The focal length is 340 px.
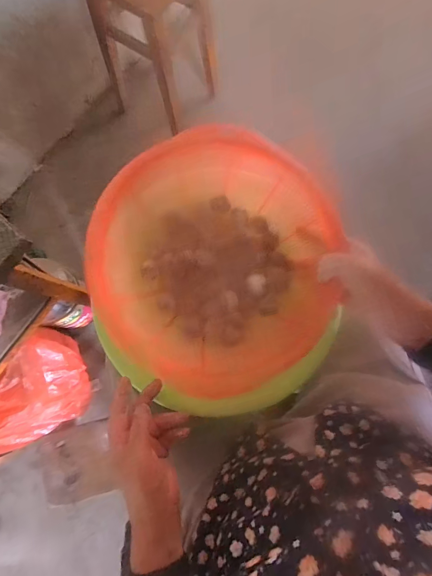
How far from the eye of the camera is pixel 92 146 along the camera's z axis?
1120 mm

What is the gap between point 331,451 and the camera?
0.348 meters

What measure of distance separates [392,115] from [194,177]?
983mm

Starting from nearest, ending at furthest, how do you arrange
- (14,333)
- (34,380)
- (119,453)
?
(119,453) → (14,333) → (34,380)

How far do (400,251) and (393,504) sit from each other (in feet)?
3.812

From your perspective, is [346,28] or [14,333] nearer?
[14,333]

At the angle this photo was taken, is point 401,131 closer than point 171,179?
No

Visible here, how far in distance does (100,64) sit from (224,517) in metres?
1.230

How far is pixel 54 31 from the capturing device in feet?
2.957

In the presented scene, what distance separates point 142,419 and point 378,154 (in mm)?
1172

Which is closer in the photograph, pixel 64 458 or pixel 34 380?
pixel 34 380

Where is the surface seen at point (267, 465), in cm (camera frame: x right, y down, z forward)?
(5.7, 19.8, 37.4)

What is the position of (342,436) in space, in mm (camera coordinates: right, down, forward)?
(136, 160, 364)

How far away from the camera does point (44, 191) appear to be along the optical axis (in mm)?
1033

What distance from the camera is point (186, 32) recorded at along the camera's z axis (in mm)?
938

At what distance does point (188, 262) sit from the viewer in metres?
0.436

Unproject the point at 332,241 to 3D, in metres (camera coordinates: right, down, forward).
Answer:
(0.135, -0.053, 0.388)

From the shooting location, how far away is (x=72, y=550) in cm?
92.1

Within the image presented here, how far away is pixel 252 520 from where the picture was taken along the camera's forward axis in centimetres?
33.2

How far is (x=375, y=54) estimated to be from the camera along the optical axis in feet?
3.492

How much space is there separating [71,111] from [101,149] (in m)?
0.138

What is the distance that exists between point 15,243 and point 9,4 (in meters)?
0.836

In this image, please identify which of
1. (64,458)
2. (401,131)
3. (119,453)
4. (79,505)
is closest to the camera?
(119,453)
